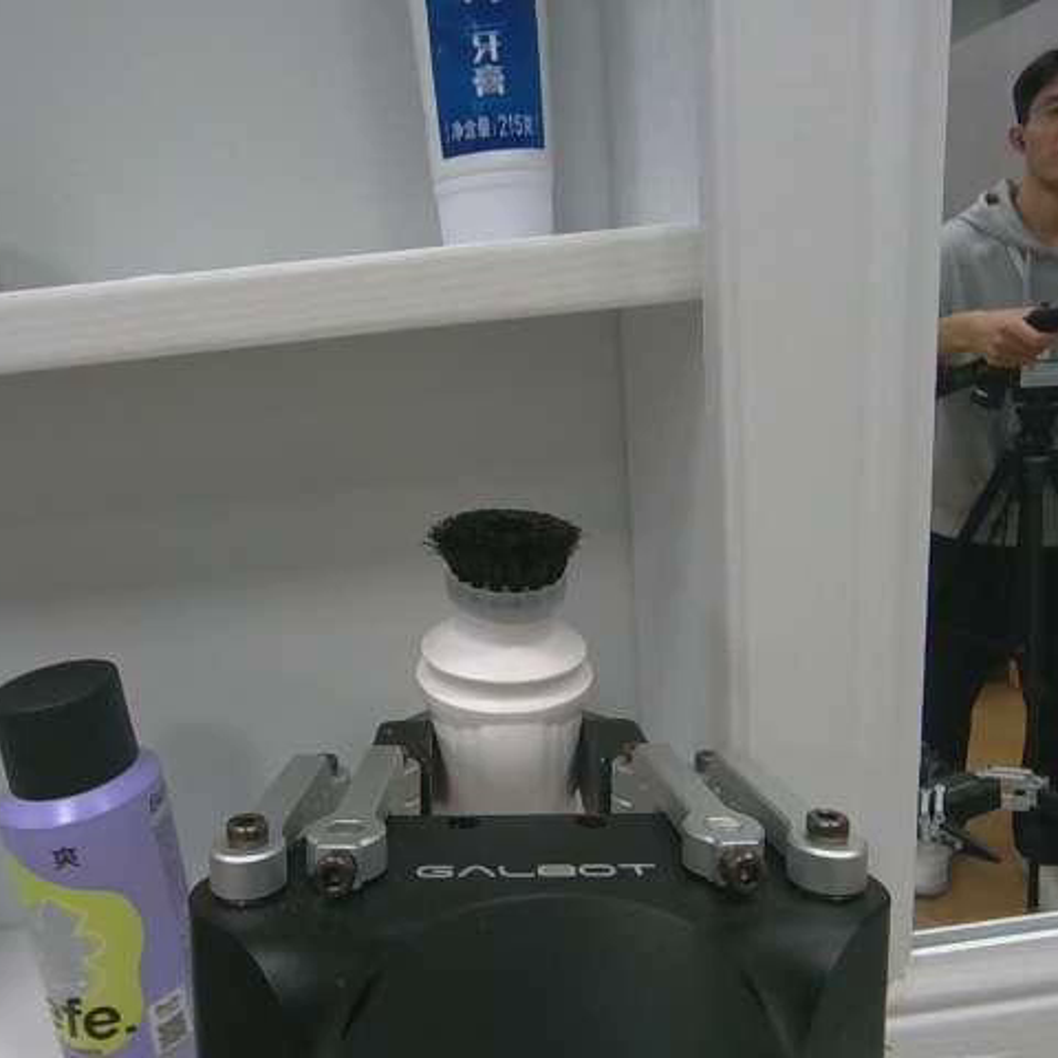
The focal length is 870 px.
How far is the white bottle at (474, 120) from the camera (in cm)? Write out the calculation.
Actual size ≈ 3.2 cm
Edges: (426, 122), (547, 117)
Size in the image = √((547 − 426)² + (122 − 117)²) = 121 px
Distance from the camera = focal length × actual size ÷ size in the image = 870 × 3.2 ÷ 121 = 23.0 cm
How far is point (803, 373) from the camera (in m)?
0.19
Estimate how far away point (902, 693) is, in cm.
20.7
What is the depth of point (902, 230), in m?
0.18
